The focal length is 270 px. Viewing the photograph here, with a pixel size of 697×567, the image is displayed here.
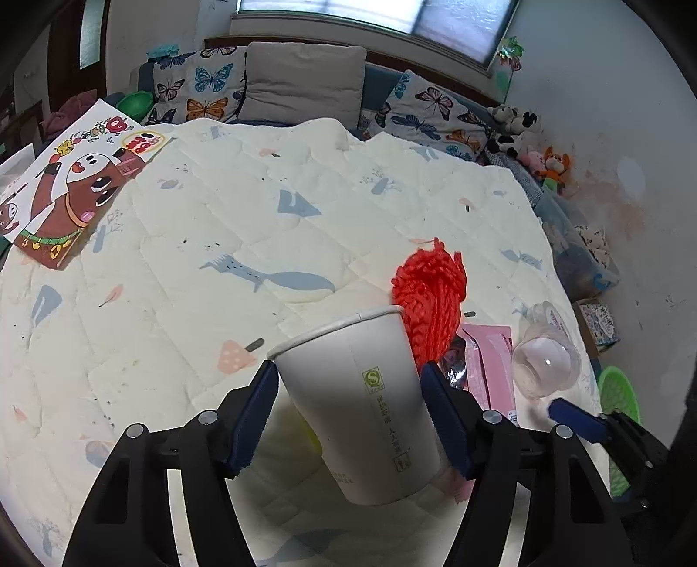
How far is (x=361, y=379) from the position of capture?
0.307 ft

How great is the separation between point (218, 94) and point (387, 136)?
44.87 inches

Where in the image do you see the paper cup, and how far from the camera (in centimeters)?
(362, 406), 9.4 centimeters

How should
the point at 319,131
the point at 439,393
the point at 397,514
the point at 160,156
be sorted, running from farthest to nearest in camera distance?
the point at 319,131 → the point at 160,156 → the point at 397,514 → the point at 439,393

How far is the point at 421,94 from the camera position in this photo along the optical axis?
1.027m

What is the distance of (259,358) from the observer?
6.31 inches

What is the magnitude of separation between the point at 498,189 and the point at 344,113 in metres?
1.034

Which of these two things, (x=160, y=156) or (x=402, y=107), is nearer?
(x=160, y=156)

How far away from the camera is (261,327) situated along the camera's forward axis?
0.565 ft

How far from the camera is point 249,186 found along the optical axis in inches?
9.79

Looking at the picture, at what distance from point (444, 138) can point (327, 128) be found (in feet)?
3.596

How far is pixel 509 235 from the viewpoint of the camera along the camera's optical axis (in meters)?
0.326

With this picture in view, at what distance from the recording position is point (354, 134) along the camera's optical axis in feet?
3.784

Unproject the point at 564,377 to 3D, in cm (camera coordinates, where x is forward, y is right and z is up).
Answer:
(16.6, 18.7, -6.9)

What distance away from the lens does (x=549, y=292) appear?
28.4 cm

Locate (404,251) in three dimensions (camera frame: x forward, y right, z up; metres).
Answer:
(0.247, 0.054, 0.043)

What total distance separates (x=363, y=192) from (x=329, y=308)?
0.158 m

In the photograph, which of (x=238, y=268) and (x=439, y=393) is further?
(x=238, y=268)
